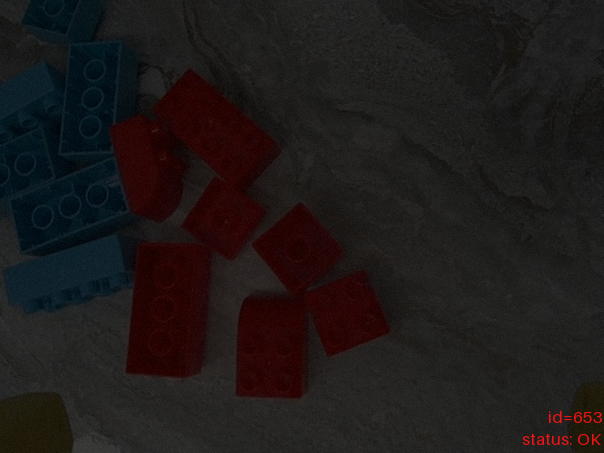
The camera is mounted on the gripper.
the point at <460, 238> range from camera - 253 mm
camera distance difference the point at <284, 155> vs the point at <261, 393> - 36 mm
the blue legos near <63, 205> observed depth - 270 mm
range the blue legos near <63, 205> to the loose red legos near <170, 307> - 80 mm
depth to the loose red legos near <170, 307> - 256 mm
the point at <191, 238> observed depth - 276 mm
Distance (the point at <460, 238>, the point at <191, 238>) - 140 mm
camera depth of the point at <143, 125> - 257 mm
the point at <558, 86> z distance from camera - 256 mm
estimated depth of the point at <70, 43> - 280 mm
